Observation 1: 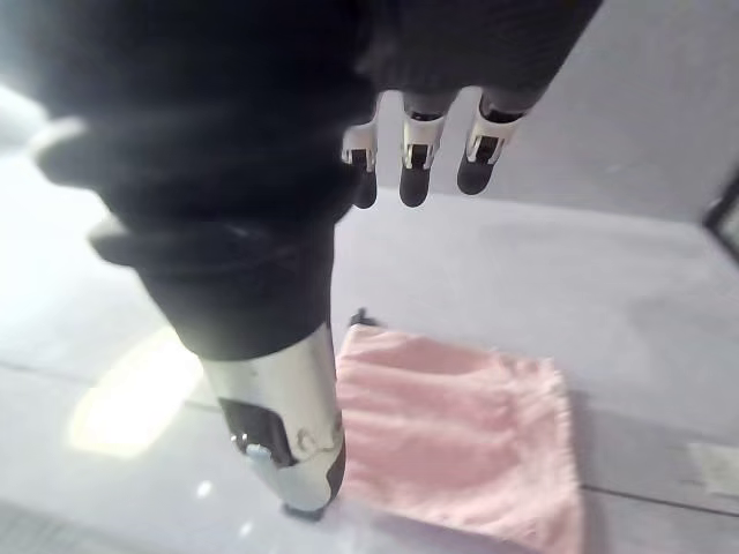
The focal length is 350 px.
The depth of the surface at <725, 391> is 61.8 cm.
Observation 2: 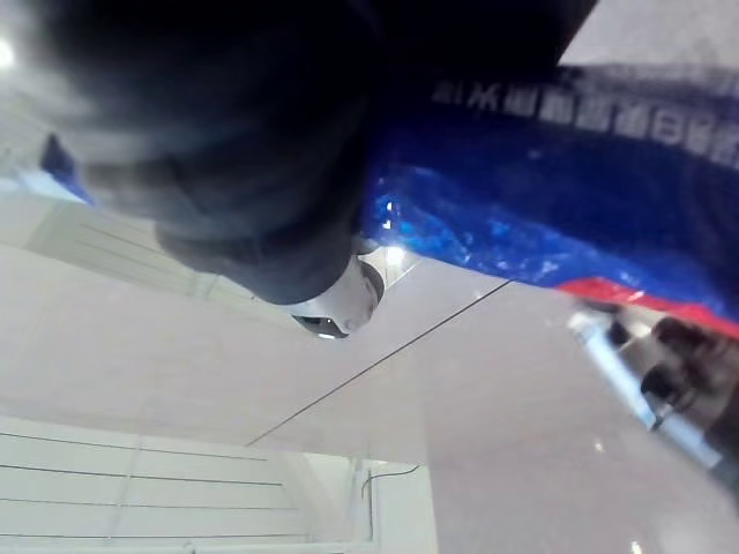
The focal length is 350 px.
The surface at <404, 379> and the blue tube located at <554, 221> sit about 57.4 cm from each other.
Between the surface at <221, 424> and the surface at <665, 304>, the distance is 89.9 cm.
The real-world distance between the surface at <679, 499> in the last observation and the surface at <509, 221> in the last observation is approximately 79.4 cm.
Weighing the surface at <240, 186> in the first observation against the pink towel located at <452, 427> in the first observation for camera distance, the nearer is the surface at <240, 186> in the first observation.
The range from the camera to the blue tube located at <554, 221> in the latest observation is 6.7 cm.
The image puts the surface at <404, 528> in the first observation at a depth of 49.6 cm.
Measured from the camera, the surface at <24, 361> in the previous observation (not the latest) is 71.1 cm away.
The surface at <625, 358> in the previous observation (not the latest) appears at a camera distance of 68.8 cm.
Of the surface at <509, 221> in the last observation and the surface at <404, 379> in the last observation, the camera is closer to the surface at <509, 221> in the last observation.
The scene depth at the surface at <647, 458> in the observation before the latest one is 54.4 cm.
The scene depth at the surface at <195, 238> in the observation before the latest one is 4.7 cm.
